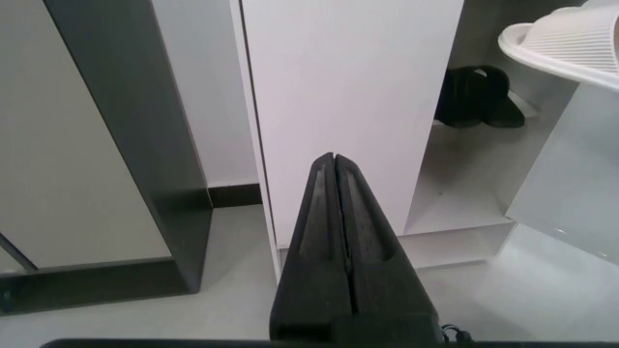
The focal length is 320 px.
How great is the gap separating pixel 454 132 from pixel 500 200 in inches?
8.97

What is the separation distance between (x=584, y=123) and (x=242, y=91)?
2.039ft

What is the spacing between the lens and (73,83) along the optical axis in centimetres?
37.6

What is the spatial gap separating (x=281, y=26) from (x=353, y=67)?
4.02 inches

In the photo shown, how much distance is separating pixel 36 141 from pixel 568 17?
2.126 feet

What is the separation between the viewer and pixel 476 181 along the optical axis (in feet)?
2.389

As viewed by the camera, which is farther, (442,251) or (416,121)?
(442,251)

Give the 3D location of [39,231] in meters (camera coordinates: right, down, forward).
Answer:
(-0.448, 0.088, 0.517)

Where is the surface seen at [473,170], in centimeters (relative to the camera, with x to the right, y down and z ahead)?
(39.3, -1.9, 75.4)

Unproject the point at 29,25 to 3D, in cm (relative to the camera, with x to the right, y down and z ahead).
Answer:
(-29.9, -16.3, 33.4)

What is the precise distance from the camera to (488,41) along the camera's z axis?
0.679 meters

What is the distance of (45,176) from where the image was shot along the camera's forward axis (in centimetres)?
45.2

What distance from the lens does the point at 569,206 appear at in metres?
0.563

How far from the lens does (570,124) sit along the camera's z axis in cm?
50.2

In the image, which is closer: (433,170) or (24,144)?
(24,144)

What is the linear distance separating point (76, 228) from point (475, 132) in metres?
0.843

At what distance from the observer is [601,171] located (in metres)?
0.507

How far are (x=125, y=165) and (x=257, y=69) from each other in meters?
0.245

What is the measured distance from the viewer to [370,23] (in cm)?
37.2

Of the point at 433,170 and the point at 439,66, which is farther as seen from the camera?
the point at 433,170

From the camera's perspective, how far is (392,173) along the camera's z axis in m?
0.523
